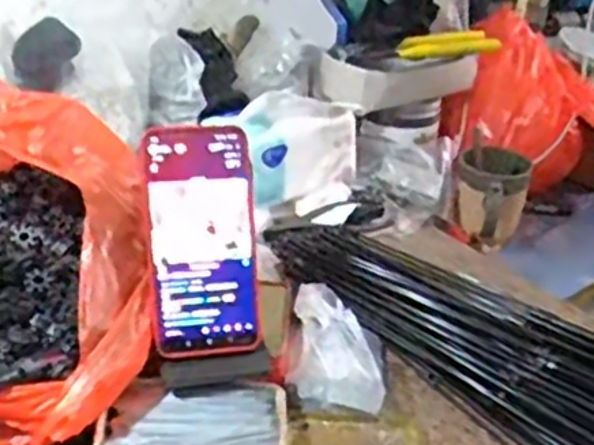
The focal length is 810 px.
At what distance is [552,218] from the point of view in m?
1.064

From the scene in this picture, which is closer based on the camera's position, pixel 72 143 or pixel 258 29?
pixel 72 143

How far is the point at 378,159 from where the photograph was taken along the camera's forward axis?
0.926 metres

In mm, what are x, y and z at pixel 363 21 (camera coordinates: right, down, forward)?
(85, -259, 1055)

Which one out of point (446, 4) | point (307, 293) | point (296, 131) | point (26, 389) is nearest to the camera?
point (26, 389)

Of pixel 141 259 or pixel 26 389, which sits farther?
pixel 141 259

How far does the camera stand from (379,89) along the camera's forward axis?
3.093 feet

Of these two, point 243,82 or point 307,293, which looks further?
point 243,82

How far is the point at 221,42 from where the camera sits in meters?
0.953

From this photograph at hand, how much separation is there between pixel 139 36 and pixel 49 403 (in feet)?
1.455

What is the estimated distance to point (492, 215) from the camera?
3.138ft

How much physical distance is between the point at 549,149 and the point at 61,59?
60.2 centimetres

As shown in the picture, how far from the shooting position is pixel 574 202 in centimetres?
107.1

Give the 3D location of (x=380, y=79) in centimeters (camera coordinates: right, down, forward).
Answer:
(9.5, -16.2, 92.9)

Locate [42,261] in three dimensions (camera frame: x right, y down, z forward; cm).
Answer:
(-18.9, 3.0, 60.4)

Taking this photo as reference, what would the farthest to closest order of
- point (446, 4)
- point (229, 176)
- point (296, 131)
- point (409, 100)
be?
point (446, 4), point (409, 100), point (296, 131), point (229, 176)

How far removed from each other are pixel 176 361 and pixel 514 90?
0.651 metres

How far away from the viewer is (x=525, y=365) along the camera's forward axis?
649mm

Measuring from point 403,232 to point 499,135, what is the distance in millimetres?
203

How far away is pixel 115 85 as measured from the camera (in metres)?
0.814

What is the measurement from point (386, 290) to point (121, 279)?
25.3 cm

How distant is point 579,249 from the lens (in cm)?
109.5

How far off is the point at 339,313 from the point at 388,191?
307mm
